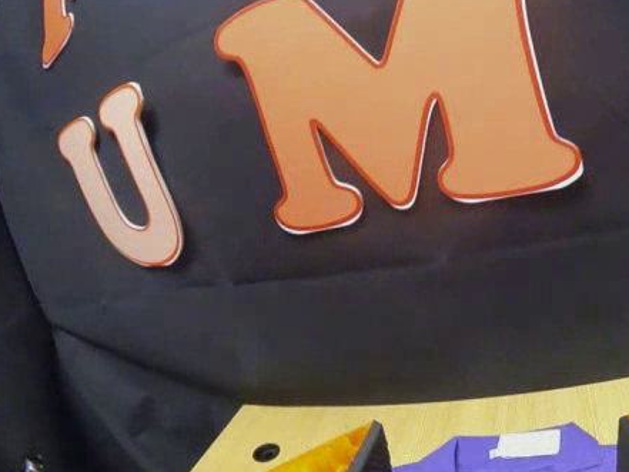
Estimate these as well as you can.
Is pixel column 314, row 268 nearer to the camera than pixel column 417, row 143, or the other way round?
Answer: Pixel column 417, row 143
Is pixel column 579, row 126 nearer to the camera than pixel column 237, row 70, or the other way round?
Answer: Pixel column 579, row 126
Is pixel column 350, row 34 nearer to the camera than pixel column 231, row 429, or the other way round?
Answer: Pixel column 350, row 34
